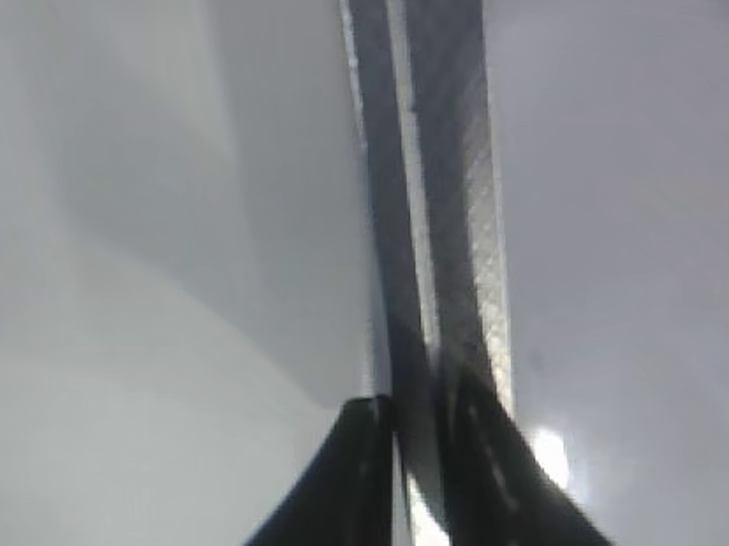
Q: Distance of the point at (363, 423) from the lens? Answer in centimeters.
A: Around 10.7cm
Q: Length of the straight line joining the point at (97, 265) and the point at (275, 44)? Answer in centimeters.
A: Around 4.8cm
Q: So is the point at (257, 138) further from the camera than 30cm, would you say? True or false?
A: False
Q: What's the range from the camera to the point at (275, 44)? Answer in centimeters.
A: Around 12.7cm
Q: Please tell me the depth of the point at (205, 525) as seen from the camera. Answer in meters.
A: Around 0.169m
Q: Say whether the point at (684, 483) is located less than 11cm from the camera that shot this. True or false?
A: False
